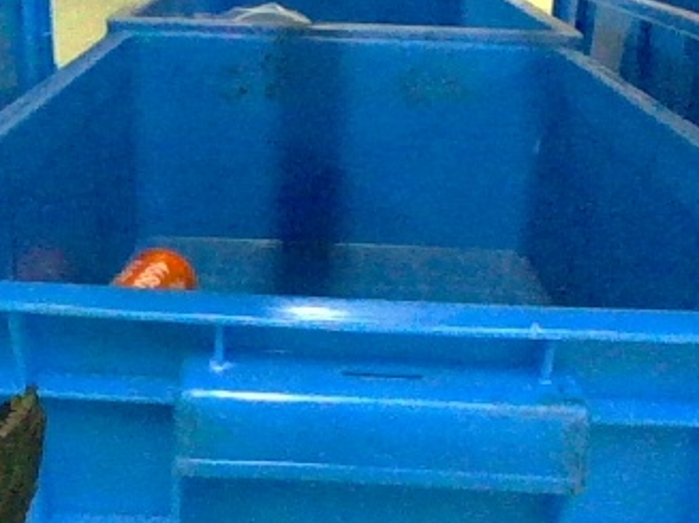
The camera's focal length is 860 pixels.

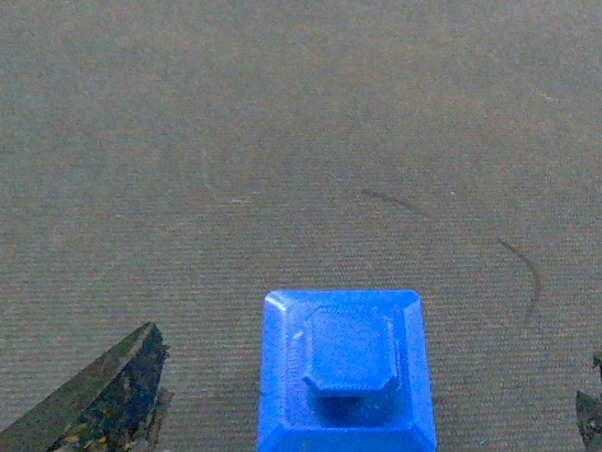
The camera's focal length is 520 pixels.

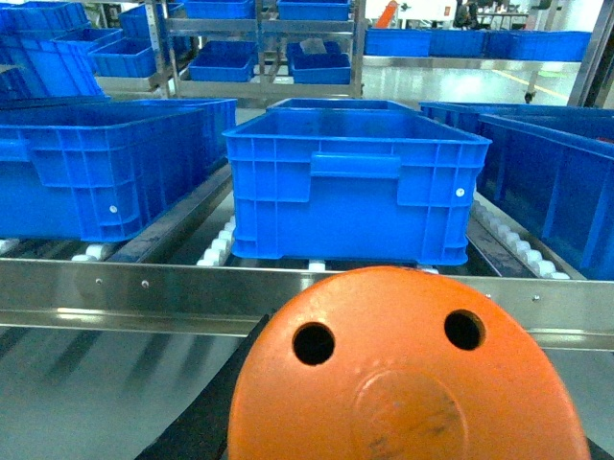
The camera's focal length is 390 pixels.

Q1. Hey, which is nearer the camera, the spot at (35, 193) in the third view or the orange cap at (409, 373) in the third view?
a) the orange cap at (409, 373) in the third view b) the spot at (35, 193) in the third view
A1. a) the orange cap at (409, 373) in the third view

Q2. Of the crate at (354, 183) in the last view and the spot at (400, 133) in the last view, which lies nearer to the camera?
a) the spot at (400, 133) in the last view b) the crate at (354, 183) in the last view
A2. b) the crate at (354, 183) in the last view

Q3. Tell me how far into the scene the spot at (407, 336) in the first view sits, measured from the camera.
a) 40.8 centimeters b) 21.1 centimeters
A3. b) 21.1 centimeters

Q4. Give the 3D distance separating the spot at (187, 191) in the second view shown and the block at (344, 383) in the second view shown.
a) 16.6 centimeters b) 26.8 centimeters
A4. a) 16.6 centimeters

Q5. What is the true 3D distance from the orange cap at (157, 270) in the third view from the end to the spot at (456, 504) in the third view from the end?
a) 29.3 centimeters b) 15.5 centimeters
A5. a) 29.3 centimeters

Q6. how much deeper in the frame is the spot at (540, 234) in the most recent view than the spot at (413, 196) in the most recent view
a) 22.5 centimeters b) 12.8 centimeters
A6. b) 12.8 centimeters

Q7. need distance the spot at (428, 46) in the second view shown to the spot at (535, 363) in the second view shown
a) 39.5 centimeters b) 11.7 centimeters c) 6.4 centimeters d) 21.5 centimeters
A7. d) 21.5 centimeters

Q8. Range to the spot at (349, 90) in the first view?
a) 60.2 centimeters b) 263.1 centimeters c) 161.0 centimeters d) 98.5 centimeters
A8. a) 60.2 centimeters

